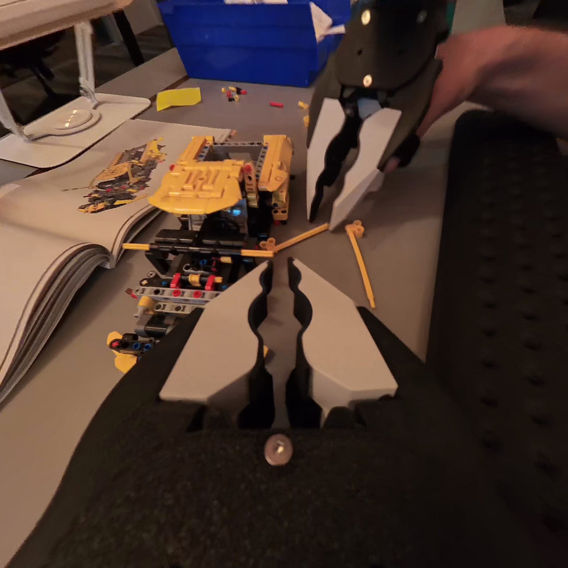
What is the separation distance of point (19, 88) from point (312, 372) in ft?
12.487

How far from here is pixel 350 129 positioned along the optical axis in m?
0.211

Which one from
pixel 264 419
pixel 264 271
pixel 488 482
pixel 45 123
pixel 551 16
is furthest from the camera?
pixel 551 16

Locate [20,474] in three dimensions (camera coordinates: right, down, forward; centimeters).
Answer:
(-16.1, 11.6, 14.5)

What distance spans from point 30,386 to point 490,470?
29.2 cm

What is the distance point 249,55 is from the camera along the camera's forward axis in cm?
41.6

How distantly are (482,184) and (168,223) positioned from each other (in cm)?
31.8

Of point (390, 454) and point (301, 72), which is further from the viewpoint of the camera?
point (301, 72)

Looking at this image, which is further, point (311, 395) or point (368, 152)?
point (368, 152)

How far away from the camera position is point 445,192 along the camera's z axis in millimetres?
255

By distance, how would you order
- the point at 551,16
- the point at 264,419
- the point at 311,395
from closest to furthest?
the point at 311,395 → the point at 264,419 → the point at 551,16

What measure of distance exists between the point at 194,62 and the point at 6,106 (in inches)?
12.27

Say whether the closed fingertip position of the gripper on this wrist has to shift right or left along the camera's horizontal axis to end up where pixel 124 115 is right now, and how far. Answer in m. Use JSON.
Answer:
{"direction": "left", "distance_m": 0.270}

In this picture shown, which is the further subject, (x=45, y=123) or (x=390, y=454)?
(x=45, y=123)

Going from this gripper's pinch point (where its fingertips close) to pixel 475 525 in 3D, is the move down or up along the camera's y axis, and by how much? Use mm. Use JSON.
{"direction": "down", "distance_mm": 55}

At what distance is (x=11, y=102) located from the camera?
205.9cm

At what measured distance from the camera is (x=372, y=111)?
20.3cm

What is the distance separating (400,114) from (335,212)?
0.083 metres

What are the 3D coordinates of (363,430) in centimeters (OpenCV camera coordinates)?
(2.0, 3.7, 6.0)

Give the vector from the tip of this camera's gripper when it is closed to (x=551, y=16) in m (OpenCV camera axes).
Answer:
(0.884, -0.869, 0.634)

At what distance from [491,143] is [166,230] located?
1.148 ft

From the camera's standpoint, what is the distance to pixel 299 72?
1.342ft

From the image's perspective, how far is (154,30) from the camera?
3.387m

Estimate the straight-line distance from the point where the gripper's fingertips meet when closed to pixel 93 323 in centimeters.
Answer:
17.1

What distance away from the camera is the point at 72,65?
257.7 cm

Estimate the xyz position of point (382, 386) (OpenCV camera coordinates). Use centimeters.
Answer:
(2.7, 2.9, 6.6)

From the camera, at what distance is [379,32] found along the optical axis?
0.172 metres
